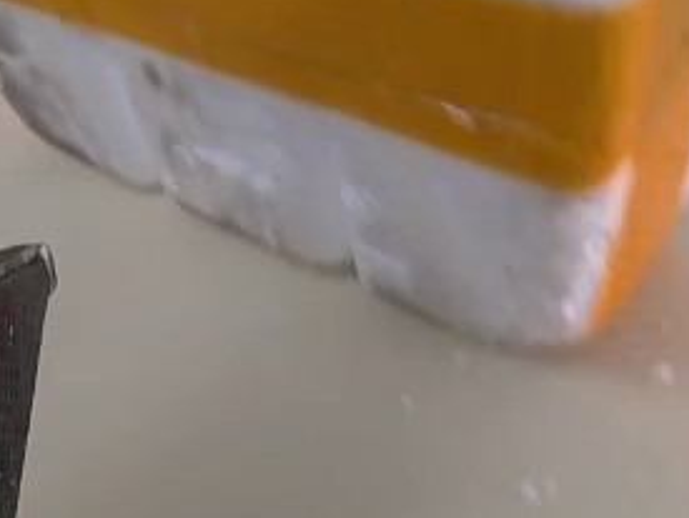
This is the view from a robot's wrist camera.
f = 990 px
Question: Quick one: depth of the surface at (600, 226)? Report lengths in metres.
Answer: 0.218 meters

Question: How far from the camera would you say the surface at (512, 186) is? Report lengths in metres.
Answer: 0.216 meters

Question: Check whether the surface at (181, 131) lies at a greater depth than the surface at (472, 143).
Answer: yes

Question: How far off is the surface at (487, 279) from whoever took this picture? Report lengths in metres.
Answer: 0.251 meters

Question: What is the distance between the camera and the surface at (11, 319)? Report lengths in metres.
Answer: 0.089 meters

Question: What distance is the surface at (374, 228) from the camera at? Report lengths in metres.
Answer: 0.265 meters

